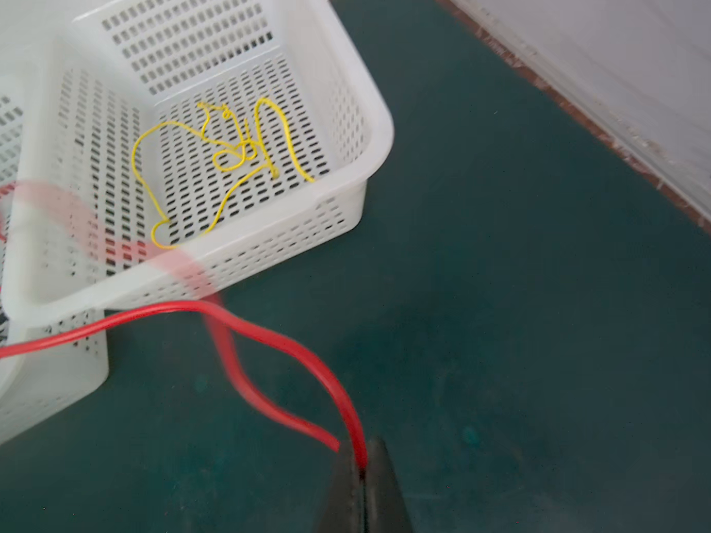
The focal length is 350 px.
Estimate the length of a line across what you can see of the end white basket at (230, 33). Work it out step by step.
Physical size ≈ 26.0 cm
Edges: (12, 215), (359, 56)
Apparent size = sqrt((359 - 12)^2 + (215 - 56)^2) = 382 px
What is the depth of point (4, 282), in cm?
21.5
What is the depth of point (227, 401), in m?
0.271
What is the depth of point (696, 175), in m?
0.299
